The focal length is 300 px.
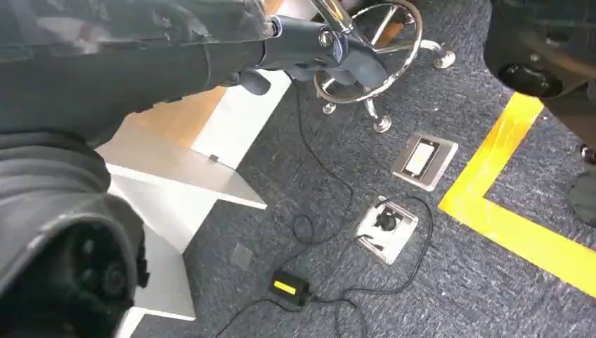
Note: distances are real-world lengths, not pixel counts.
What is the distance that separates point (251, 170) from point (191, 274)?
0.431m

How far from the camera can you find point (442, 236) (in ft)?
1.936

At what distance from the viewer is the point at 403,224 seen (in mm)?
648

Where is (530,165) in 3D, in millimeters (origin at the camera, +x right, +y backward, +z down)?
(412, -538, -9)

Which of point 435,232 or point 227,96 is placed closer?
point 435,232

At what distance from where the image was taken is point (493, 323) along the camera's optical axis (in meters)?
0.490

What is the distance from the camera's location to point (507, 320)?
0.480 m

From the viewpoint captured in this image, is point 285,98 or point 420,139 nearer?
point 420,139

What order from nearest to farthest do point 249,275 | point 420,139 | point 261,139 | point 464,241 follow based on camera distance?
1. point 464,241
2. point 420,139
3. point 249,275
4. point 261,139

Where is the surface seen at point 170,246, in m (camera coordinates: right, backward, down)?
(-0.497, -1.122, 0.284)

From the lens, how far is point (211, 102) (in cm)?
102.2

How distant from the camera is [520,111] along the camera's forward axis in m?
0.581

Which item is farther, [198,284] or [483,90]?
[198,284]

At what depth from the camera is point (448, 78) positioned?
0.711 m

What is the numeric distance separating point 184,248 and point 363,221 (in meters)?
0.778

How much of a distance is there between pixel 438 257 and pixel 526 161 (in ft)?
0.777

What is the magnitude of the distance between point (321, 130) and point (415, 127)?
0.302 metres

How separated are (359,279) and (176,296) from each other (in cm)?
60.5

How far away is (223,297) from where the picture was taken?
3.044ft

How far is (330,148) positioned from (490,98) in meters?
0.412

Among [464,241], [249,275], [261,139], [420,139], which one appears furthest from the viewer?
[261,139]

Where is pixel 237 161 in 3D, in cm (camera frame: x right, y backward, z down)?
(-25.1, -115.0, -3.3)

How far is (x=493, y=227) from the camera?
1.774 ft
